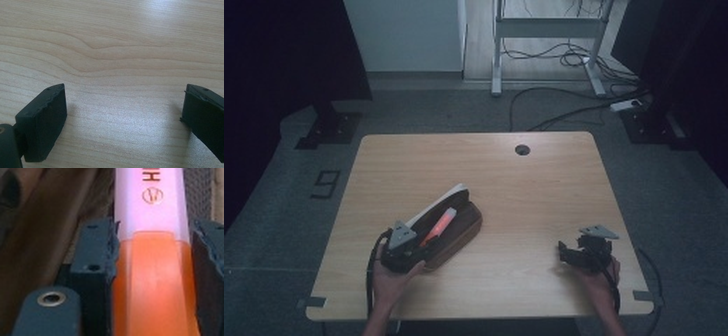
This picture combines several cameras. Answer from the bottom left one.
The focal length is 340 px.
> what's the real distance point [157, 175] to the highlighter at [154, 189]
approx 0.6 centimeters
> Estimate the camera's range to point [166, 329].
Around 7.9 centimeters.
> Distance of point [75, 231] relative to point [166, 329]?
Looks like 13.7 centimeters.
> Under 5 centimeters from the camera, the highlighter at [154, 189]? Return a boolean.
False
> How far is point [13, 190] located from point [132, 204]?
Approximately 3.7 centimeters.
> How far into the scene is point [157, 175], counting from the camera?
I'd say 10.4 centimeters.
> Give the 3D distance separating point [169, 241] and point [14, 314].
My estimate is 11.3 centimeters.
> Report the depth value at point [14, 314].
Around 17.6 centimeters.
